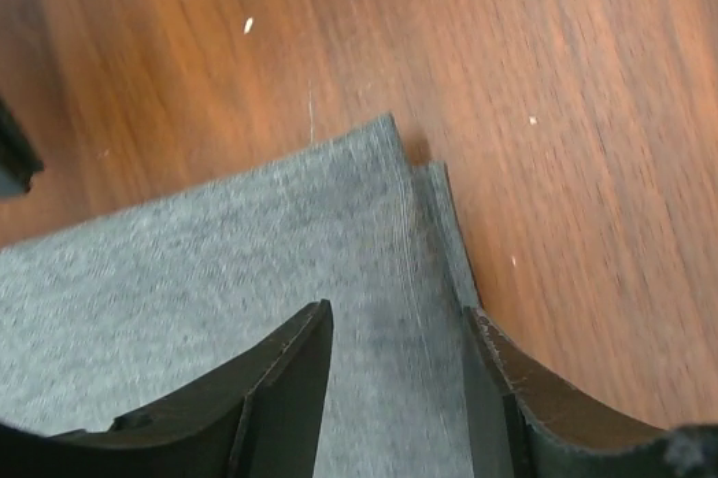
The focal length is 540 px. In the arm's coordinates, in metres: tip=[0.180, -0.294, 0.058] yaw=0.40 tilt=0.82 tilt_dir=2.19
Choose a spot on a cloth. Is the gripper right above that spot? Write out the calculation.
Cloth: pixel (104, 314)
Going straight down, the gripper lands at: (421, 298)
Error right in the image ~ -0.125 m
Error up in the image ~ -0.011 m
Image right, in the arm's axes = (cos(yaw), sin(yaw)) = (cos(0.40), sin(0.40)) = (0.921, 0.389)
Image up, in the arm's axes = (-sin(yaw), cos(yaw)) = (-0.389, 0.921)
Move = error right * image right + error up * image up = -0.125 * (0.921, 0.389) + (-0.011) * (-0.389, 0.921) = (-0.111, -0.059) m
Target = tip + move = (0.180, -0.294) + (-0.111, -0.059) = (0.069, -0.353) m
Length of the move = sqrt((-0.111)**2 + (-0.059)**2) = 0.126 m
Lined up (within 0.02 m)? 0.126 >= 0.02, so no
